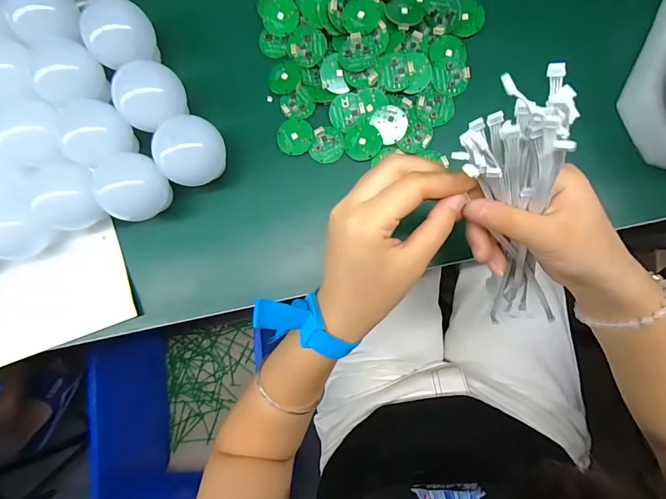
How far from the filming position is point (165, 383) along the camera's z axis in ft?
3.483

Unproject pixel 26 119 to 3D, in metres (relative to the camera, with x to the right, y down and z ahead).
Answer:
(-0.279, -0.118, 0.342)

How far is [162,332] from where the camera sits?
1077mm

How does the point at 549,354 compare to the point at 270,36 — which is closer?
the point at 270,36

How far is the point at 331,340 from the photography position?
24.8 centimetres

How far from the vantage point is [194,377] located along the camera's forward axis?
3.555ft

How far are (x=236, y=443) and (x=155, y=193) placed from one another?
235 millimetres

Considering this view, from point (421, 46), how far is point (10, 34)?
14.93 inches

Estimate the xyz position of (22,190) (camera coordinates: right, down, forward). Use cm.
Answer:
(-28.4, -5.4, 34.3)

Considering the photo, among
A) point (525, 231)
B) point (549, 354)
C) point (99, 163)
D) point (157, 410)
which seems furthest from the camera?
point (157, 410)

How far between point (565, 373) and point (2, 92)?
68.6cm

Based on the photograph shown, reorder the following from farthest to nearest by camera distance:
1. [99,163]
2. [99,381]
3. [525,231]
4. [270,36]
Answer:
[99,381] > [270,36] > [99,163] > [525,231]

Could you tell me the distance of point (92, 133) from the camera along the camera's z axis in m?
0.336

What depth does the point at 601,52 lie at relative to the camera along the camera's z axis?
0.368 m

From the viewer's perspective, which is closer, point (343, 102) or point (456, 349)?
point (343, 102)

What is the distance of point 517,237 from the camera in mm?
223

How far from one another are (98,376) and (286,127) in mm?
795

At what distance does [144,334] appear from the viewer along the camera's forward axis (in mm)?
1013

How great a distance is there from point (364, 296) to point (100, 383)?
87.5 centimetres

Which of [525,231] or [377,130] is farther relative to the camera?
[377,130]

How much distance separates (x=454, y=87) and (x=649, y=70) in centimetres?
14.8

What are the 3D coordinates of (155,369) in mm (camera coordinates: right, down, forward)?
(-489, 330, 1032)

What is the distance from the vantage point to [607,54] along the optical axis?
365 millimetres
